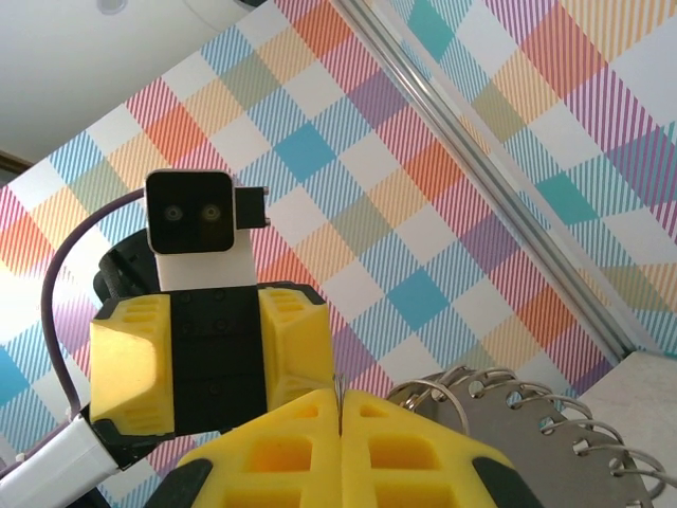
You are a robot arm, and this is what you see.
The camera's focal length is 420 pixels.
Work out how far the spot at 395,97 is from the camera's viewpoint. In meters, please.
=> about 0.800m
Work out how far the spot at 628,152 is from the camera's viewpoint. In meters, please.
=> about 0.495m
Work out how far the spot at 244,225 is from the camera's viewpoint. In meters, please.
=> about 0.220m
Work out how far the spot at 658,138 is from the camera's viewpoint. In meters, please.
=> about 0.451m
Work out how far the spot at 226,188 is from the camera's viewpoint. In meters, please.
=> about 0.211m
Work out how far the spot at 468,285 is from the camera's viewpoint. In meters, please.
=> about 0.779m
